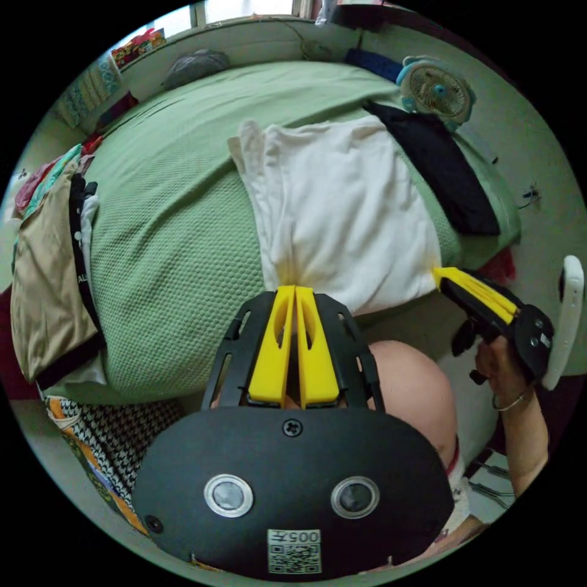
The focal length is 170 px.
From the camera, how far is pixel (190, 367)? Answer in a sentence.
I'd say 8.8 inches.
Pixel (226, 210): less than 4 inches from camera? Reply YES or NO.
NO.
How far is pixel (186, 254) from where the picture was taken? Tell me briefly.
8.6 inches.
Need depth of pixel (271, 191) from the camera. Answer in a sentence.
The depth is 8.5 inches.
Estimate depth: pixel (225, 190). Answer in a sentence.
It's 9.2 inches away.
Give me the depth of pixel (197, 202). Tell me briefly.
Depth: 9.1 inches.
